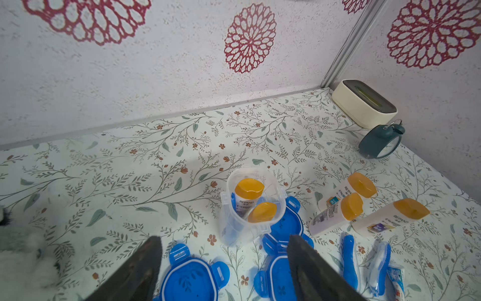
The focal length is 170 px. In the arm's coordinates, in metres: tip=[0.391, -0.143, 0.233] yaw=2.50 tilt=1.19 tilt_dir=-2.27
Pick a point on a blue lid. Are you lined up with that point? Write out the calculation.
Blue lid: pixel (194, 280)
Where the gripper would land if it went straight down: (207, 284)
Error right in the image ≈ -0.021 m
Error up in the image ≈ 0.004 m
Image right, in the arm's axes = (cos(yaw), sin(yaw)) = (cos(2.50), sin(2.50)) = (-0.801, 0.598)
Image up, in the arm's axes = (-sin(yaw), cos(yaw)) = (-0.598, -0.801)
Move = error right × image right + error up × image up = -0.021 × (-0.801, 0.598) + 0.004 × (-0.598, -0.801) = (0.014, -0.016) m
Goal = tip + move = (0.391, -0.143) + (0.014, -0.016) = (0.405, -0.159) m
Distance to move = √(0.014² + (-0.016)²) = 0.021 m
Lined up (within 0.02 m)? 0.021 ≥ 0.02, so no
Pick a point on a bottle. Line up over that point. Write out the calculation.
Bottle: pixel (403, 212)
Where the gripper would land if it went straight down: (207, 284)
Error right in the image ≈ 0.319 m
Error up in the image ≈ 0.088 m
Image right, in the arm's axes = (cos(yaw), sin(yaw)) = (cos(2.50), sin(2.50)) = (-0.801, 0.598)
Image up, in the arm's axes = (-sin(yaw), cos(yaw)) = (-0.598, -0.801)
Move = error right × image right + error up × image up = 0.319 × (-0.801, 0.598) + 0.088 × (-0.598, -0.801) = (-0.308, 0.120) m
Goal = tip + move = (0.391, -0.143) + (-0.308, 0.120) = (0.083, -0.023) m
Distance to move = √((-0.308)² + 0.120²) = 0.331 m
Already lined up (within 0.02 m)? 0.331 ≥ 0.02, so no
